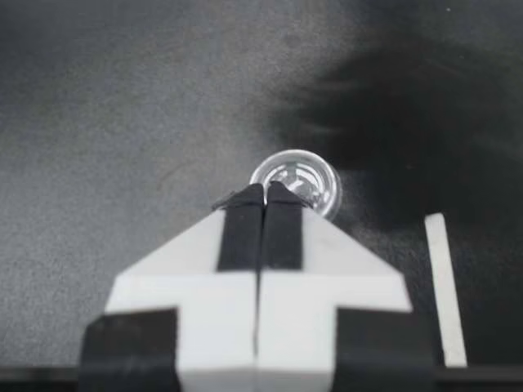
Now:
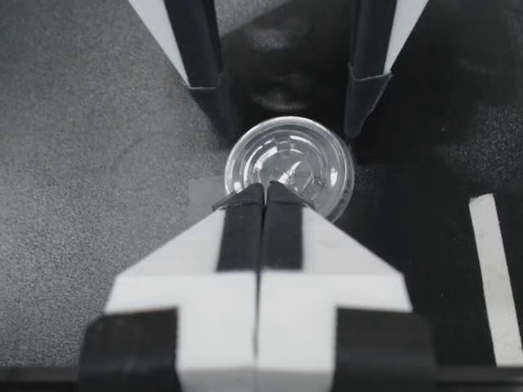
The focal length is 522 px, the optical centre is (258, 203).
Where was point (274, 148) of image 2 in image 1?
[285, 172]
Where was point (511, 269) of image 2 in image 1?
[453, 267]
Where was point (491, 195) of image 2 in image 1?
[441, 214]
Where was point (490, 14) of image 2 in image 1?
[445, 86]
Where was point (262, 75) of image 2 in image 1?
[276, 122]
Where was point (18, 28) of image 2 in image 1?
[87, 77]
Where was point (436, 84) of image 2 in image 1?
[405, 134]
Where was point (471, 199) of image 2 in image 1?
[426, 216]
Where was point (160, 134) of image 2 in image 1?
[197, 162]
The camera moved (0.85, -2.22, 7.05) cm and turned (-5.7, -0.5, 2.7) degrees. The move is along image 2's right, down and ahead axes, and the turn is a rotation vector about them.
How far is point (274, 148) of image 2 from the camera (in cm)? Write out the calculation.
Same point in image 1: (285, 172)
Lens distortion: small
With the camera's turn undone = (285, 172) rotated by (5.7, 0.5, -2.7) degrees = (287, 118)
Disparity in y = 118 - 148 = -30 px
Pixels from centre = 118 - 203 = -85 px
Depth = (focal length · move down - pixels from centre · move ahead) / disparity = (522 · (-2.22) - (-85) · 7.05) / (-30) = (-1158.84 - (-599.25)) / (-30) = -559.59 / (-30) = 18.7 cm
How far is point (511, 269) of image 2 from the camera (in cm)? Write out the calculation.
Same point in image 1: (453, 267)
Lens distortion: small
With the camera's turn undone = (453, 267) rotated by (5.7, 0.5, -2.7) degrees = (459, 206)
Disparity in y = 206 - 269 = -63 px
Pixels from centre = 206 - 203 = 3 px
Depth = (focal length · move down - pixels from centre · move ahead) / disparity = (522 · (-2.22) - 3 · 7.05) / (-63) = (-1158.84 - 21.15) / (-63) = -1179.99 / (-63) = 18.7 cm
